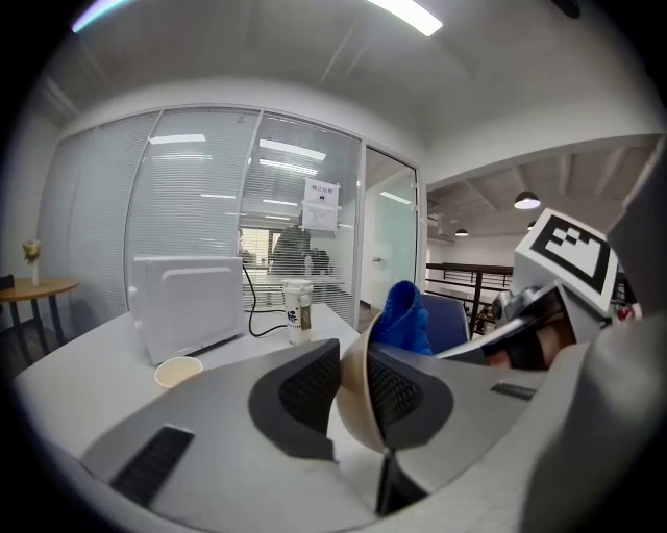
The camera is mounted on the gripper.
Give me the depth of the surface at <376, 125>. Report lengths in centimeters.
Roughly 158 centimetres

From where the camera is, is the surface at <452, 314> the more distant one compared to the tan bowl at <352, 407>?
Yes

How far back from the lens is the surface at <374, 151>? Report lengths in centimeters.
Roughly 164 centimetres

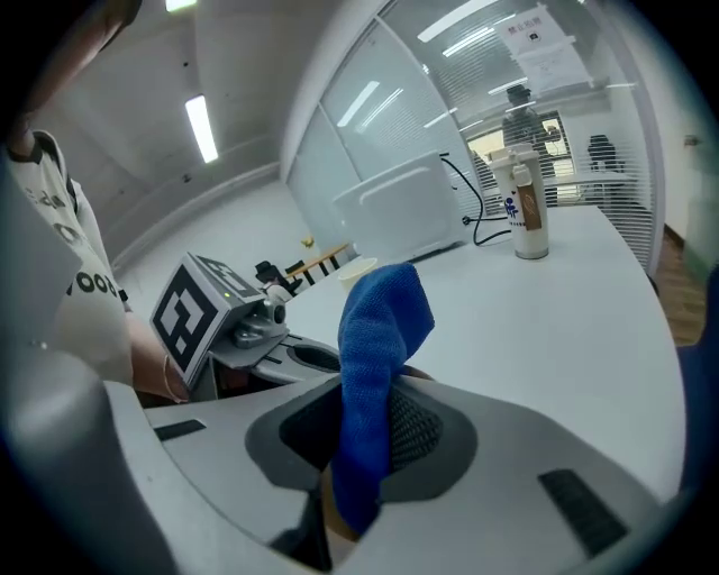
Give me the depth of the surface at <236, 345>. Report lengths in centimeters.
Roughly 10 centimetres

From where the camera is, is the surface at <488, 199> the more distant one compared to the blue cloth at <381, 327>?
Yes

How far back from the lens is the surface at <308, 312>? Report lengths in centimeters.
Roughly 50 centimetres

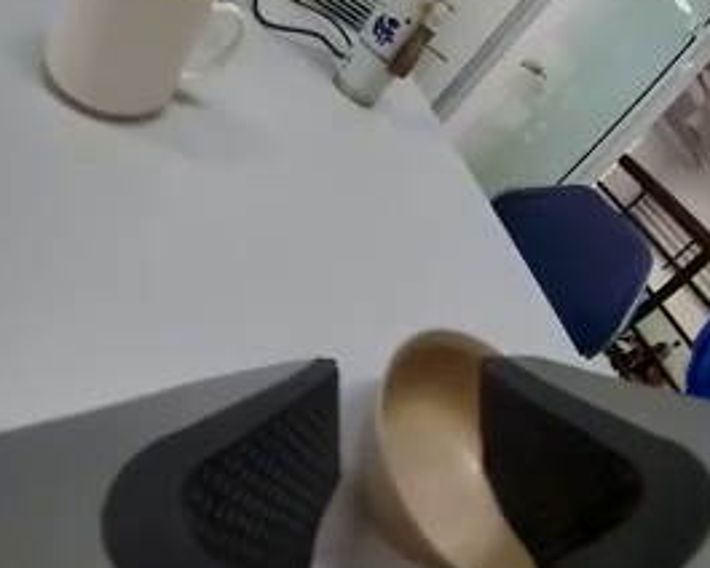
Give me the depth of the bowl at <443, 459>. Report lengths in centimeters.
Roughly 21 centimetres

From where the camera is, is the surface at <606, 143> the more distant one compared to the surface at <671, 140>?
No

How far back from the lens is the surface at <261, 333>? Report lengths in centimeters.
Roughly 20 centimetres

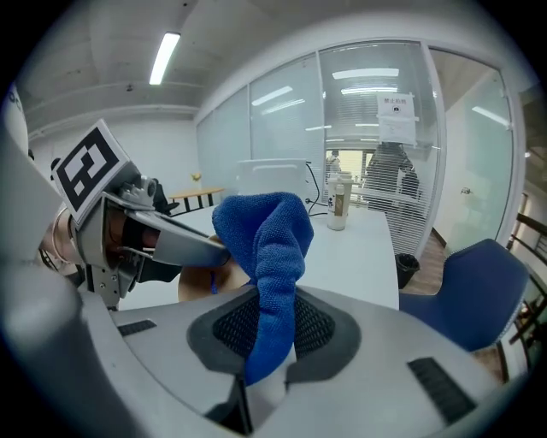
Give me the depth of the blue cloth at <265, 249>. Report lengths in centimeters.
Roughly 9 centimetres

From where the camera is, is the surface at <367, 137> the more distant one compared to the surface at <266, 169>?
Yes

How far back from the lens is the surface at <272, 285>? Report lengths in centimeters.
Roughly 8 centimetres

